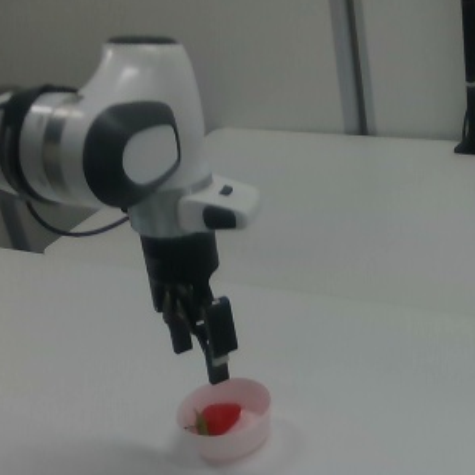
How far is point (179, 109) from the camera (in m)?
0.89
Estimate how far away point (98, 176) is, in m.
0.82
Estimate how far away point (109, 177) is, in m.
0.82
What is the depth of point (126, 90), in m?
0.84
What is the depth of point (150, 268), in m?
0.97
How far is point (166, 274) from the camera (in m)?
0.96
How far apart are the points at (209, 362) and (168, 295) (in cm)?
8.3
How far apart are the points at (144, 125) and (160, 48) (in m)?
0.08
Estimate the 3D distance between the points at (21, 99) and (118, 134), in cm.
11.2
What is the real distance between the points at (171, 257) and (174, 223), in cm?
3.9
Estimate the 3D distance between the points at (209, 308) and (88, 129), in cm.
22.2
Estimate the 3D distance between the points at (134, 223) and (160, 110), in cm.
13.5
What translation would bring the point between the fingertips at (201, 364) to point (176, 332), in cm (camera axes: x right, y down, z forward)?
-3.1, -3.5, 1.6
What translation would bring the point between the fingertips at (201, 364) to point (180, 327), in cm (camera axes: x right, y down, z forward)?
-2.5, -4.0, 1.7
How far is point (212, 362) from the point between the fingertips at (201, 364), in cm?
5.5
